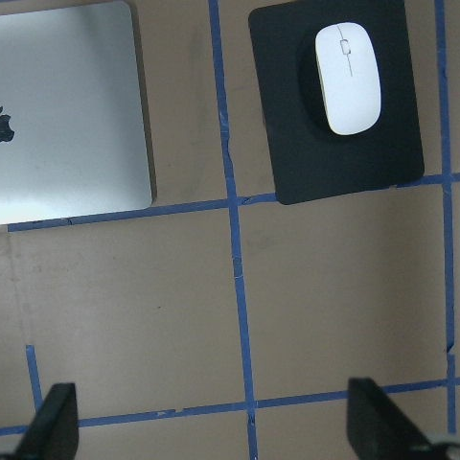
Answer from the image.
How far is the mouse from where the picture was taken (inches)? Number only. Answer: 17.8
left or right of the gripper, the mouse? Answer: right
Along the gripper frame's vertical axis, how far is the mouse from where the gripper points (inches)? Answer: 7.2 up
